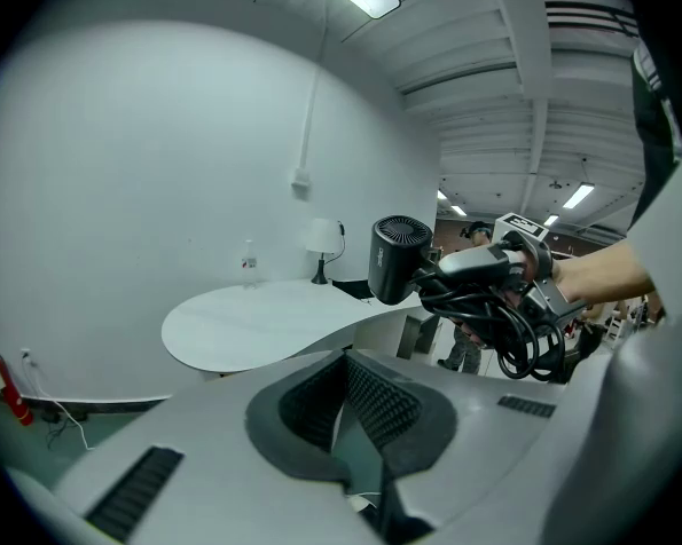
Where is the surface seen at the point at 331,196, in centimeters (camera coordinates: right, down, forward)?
(-5.7, -47.0, 100.7)

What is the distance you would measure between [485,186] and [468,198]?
100.1 centimetres

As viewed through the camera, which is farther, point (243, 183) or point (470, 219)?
point (470, 219)

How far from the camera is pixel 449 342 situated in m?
2.112

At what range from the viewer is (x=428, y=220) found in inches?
72.94

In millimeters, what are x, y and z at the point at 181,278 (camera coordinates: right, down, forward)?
(-721, 33, 620)

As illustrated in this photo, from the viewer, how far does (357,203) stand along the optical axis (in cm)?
114.0

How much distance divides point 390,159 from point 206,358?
1638 millimetres

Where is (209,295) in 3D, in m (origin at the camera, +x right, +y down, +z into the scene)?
(-0.552, 0.101, 0.621)

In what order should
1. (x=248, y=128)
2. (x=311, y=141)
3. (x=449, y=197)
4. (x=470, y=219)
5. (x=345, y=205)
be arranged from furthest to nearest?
(x=470, y=219), (x=449, y=197), (x=345, y=205), (x=311, y=141), (x=248, y=128)

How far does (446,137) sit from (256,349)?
2.909 m

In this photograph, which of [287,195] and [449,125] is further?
[449,125]

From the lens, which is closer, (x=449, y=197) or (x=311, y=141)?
(x=311, y=141)

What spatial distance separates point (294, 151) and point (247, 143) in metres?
0.249

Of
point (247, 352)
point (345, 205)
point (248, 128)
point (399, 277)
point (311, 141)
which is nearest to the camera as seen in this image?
point (399, 277)

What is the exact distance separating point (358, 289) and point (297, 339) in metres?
0.533

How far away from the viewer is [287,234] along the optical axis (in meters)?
0.896

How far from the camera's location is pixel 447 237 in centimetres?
482.1

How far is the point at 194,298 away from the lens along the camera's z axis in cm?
57.3

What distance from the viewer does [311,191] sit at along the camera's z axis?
0.918 meters

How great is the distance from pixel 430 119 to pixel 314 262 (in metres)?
2.153

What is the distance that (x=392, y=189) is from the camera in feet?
4.381

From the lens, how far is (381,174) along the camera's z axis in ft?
3.991
